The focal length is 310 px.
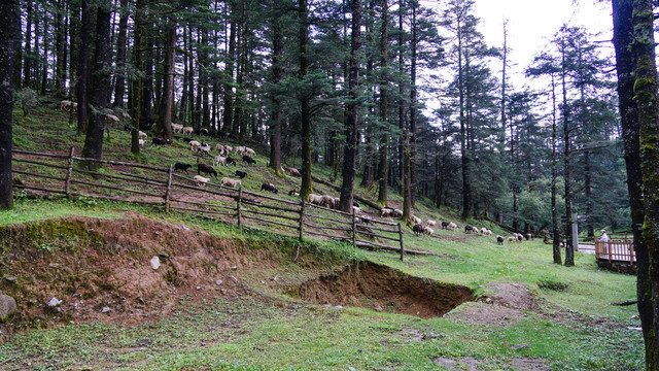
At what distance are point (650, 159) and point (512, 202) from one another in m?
33.0

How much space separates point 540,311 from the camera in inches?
314

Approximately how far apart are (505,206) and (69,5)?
4083 cm

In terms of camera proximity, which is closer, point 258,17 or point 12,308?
point 12,308

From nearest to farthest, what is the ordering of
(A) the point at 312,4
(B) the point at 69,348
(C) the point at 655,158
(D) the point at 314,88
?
(C) the point at 655,158 < (B) the point at 69,348 < (D) the point at 314,88 < (A) the point at 312,4

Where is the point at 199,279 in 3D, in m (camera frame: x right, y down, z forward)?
(-3.06, 2.21, 7.36)

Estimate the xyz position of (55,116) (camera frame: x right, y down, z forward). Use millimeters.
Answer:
(-14522, -3624, 16594)

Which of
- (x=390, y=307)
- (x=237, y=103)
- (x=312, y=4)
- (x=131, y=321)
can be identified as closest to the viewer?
(x=131, y=321)

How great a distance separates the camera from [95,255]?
6.20 metres

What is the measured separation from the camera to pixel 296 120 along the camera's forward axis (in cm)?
1509

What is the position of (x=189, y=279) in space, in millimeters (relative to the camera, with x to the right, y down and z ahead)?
(-3207, 2165, 7207)

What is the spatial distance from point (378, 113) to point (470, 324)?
19.4 meters

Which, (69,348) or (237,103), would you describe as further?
(237,103)

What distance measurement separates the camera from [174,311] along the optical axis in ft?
20.6

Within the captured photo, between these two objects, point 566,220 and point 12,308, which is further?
point 566,220

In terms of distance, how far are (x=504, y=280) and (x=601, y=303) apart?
2576mm

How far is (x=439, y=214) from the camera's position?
103ft

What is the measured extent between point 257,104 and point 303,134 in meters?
7.24

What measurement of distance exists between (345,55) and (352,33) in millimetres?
1385

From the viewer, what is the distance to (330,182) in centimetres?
2497

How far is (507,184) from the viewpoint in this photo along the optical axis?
3316cm

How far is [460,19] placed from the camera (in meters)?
31.0

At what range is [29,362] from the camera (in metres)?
4.23
